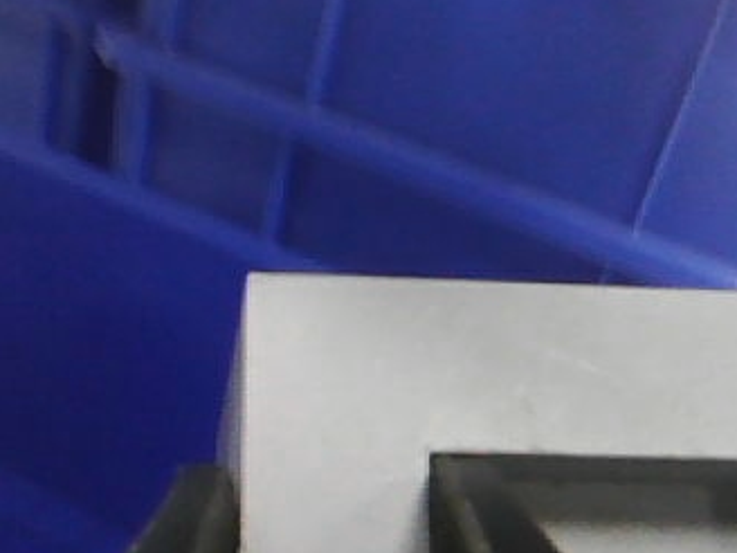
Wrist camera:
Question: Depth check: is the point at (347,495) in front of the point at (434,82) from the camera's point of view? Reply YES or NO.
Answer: YES

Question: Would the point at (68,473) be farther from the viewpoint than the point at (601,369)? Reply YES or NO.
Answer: YES

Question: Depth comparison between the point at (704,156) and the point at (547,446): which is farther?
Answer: the point at (704,156)

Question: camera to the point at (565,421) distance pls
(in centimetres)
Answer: ~12.9cm

